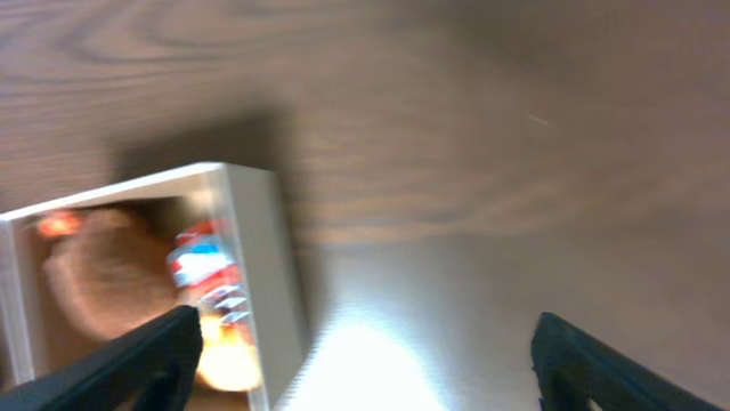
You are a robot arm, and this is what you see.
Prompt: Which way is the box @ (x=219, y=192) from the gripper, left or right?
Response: Should be left.

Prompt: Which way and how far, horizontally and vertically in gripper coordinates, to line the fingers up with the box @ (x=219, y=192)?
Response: It's 99 millimeters left and 27 millimeters down in the gripper's frame.

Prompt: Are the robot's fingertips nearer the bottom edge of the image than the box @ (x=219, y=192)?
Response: Yes.

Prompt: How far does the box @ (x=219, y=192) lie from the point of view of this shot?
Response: Approximately 254 millimeters.

